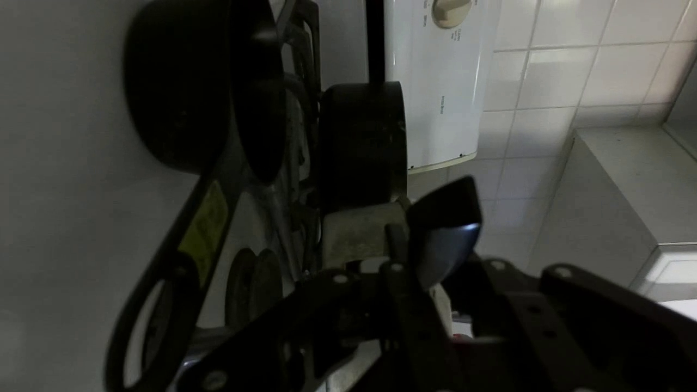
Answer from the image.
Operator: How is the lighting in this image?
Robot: Dim, with deep shadows
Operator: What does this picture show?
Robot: It shows a sideways, close-up view of dark cookware on a stove, with a black gripper in the foreground.
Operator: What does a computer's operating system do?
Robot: It manages the computer's hardware and lets other programs run on it.
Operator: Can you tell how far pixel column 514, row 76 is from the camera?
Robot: About 68.7 centimeters
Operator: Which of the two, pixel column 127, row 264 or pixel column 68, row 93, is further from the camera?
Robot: Pixel column 127, row 264
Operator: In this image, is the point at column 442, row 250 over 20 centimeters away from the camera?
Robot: Nope
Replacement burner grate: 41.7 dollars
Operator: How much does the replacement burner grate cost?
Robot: The replacement burner grate costs 41.7 dollars.
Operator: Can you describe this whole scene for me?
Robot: The view is turned on its side and shows a kitchen stove with dark pots and a long-handled pan. A white panel with a dial stands beside a white tiled wall, and there is a pale boxy surface near the right edge. Black mechanical gripper parts fill much of the lower part of the picture.
